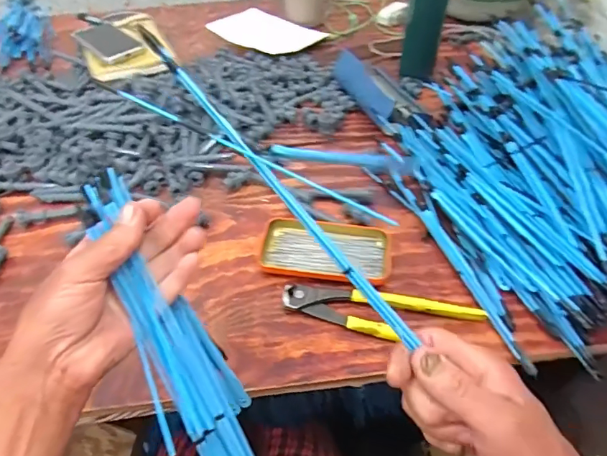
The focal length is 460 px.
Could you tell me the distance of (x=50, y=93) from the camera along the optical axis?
2.472 ft

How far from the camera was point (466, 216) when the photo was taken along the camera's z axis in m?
0.554

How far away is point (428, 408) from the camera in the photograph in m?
0.298

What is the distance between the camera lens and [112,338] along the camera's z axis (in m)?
0.298

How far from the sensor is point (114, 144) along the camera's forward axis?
2.150ft

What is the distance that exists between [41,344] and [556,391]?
110.4 cm

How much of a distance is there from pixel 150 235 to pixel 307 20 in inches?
32.45

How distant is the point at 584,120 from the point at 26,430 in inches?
22.85

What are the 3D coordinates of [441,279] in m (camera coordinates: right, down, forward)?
(0.153, 0.057, 0.526)

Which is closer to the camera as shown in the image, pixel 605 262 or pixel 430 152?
pixel 605 262

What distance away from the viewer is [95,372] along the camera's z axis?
0.283 metres

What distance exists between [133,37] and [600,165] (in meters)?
0.780

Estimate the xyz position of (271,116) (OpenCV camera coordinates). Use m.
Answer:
(-0.051, -0.174, 0.719)

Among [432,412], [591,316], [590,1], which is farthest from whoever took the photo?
[590,1]

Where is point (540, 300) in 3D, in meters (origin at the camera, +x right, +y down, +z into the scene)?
(0.243, 0.074, 0.491)

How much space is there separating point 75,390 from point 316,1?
3.078ft

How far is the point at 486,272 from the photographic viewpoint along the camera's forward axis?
0.517m

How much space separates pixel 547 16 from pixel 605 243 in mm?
328

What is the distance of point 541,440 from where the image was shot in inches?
10.38

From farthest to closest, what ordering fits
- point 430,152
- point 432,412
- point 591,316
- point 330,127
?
point 330,127 → point 430,152 → point 591,316 → point 432,412

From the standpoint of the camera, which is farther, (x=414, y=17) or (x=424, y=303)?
(x=414, y=17)

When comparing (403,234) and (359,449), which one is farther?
(359,449)

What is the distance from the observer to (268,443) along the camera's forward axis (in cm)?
64.1
